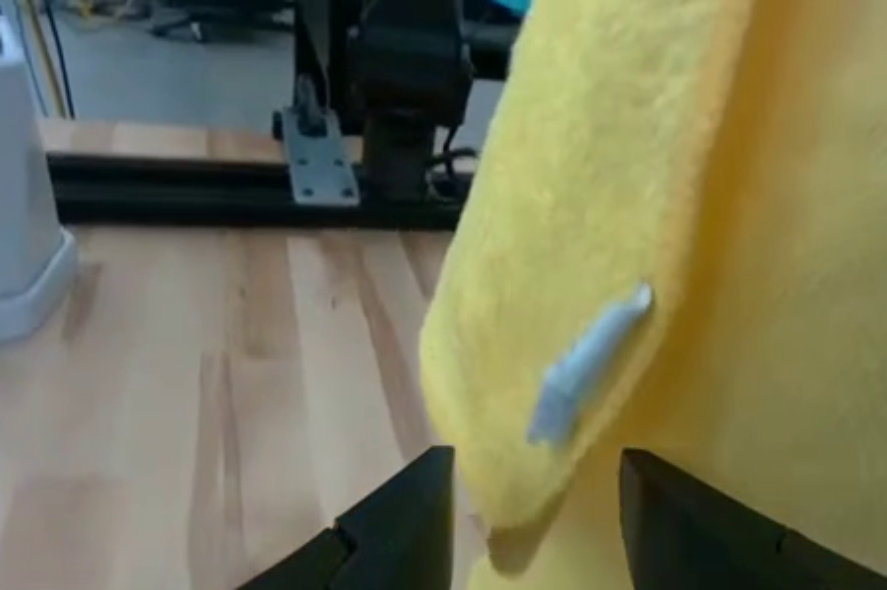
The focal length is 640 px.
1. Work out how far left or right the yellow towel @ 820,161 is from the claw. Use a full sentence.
In the left-right direction, the yellow towel @ 820,161 is displaced from the claw by 4.2 centimetres to the right.
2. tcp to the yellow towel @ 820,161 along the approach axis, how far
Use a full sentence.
Ignoring sideways offset, the yellow towel @ 820,161 is ahead of the fingertips along the gripper's pointing direction by 0.6 centimetres.
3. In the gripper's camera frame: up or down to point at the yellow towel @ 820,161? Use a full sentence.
In the wrist camera image, pointing straight at the yellow towel @ 820,161 requires the gripper to move up.
